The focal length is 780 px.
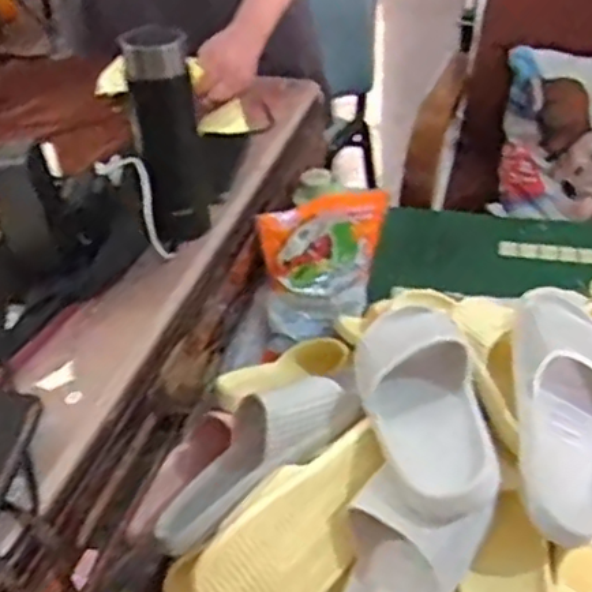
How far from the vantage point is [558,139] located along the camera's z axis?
5.084 ft

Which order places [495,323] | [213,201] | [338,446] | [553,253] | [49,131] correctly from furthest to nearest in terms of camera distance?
[553,253] → [49,131] → [213,201] → [495,323] → [338,446]

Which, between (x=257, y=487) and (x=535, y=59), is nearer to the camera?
(x=257, y=487)

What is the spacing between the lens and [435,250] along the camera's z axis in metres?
1.331

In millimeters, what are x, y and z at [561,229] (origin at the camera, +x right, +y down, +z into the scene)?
(452, -113, 1325)

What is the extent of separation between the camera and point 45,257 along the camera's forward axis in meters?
0.783

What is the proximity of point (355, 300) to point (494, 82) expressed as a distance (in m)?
0.740

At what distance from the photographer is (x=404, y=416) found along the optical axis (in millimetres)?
737

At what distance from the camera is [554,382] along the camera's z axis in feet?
2.450

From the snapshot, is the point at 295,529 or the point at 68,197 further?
the point at 68,197

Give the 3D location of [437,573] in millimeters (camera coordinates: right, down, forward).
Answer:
(117, 230, 636)

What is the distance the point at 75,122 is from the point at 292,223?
0.379 meters

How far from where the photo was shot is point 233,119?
106.6 centimetres

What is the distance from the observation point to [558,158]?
5.120ft

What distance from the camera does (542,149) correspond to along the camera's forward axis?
5.138 feet

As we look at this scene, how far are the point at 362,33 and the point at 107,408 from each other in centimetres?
138.4

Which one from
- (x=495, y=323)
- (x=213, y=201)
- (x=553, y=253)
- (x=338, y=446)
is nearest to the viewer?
(x=338, y=446)

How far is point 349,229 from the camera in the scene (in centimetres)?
102.3

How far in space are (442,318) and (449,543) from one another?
0.263 metres

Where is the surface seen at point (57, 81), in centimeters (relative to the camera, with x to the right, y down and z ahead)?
(-35.7, -32.2, 120.7)

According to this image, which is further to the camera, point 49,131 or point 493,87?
point 493,87

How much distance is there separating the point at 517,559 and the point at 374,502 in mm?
142

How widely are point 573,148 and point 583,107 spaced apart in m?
0.082
